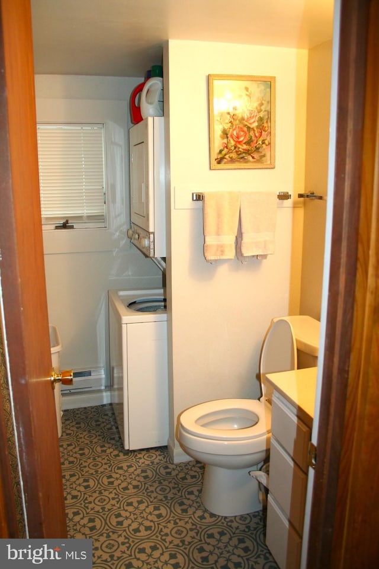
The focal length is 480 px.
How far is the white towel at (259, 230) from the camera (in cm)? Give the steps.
Edge pixels: (261, 191), (257, 258)
True span ~ 35.9 cm
Span in the image = sqrt((261 - 257)**2 + (258 - 191)**2) = 67 px
Distance = focal length * true span / span in the image = 480 * 35.9 / 67 = 257.2 cm
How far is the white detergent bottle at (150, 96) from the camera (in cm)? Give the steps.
Edge pixels: (151, 77), (151, 117)
True span ~ 21.9 cm
Span in the image = 117 - 77 = 40 px
Distance = focal length * true span / span in the image = 480 * 21.9 / 40 = 262.8 cm
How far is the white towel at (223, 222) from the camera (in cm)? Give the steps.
Edge pixels: (220, 191), (220, 260)
True span ~ 35.8 cm
Span in the image = 260 - 191 = 69 px
Distance = focal length * true span / span in the image = 480 * 35.8 / 69 = 249.0 cm
